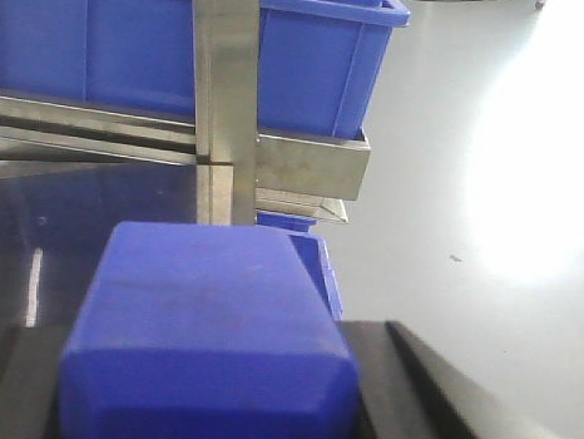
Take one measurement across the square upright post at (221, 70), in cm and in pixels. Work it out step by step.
True size: about 6.3 cm
Edge pixels: (194, 70), (257, 70)
Apparent size = 257 - 194 = 63 px
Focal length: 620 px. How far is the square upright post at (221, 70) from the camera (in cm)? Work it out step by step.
Distance from the camera = focal length * true size / apparent size = 620 * 6.3 / 63 = 62.0 cm
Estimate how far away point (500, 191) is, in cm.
204.4
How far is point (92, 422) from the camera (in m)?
0.078
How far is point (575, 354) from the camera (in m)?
1.394
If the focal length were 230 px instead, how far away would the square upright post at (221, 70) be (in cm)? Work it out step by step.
Distance from the camera = focal length * true size / apparent size = 230 * 6.3 / 63 = 23.0 cm
